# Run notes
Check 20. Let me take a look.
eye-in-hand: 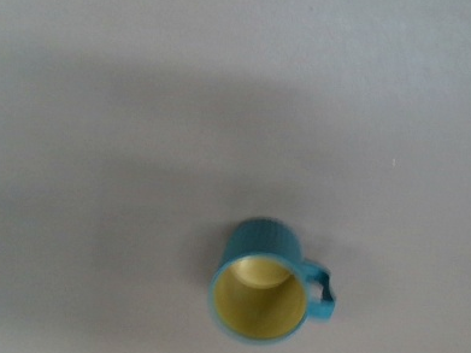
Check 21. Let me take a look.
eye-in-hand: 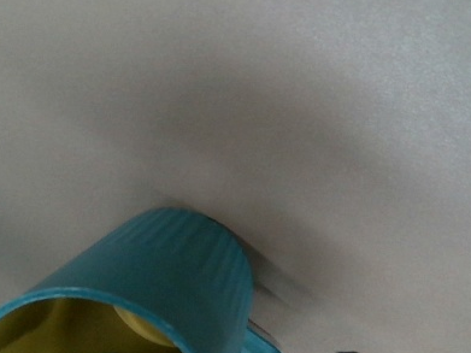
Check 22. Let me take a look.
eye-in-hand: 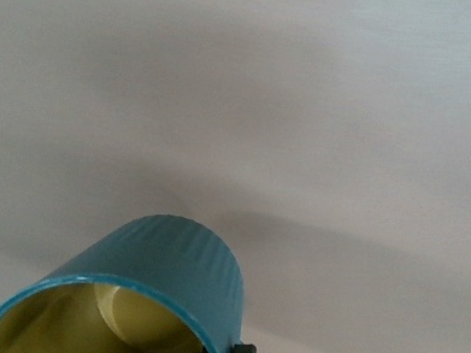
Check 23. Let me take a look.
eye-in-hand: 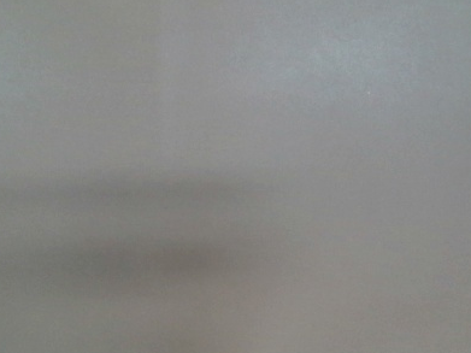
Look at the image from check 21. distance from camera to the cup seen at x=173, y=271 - 15.4 cm
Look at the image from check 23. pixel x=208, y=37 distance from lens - 59.9 cm
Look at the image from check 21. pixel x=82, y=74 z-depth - 20.8 cm
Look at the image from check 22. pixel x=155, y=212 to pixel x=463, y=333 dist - 19.9 cm
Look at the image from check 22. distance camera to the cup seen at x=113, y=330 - 23.1 cm
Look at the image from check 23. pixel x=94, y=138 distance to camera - 62.7 cm
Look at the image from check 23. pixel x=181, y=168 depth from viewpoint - 62.5 cm
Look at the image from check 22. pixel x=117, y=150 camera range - 26.4 cm
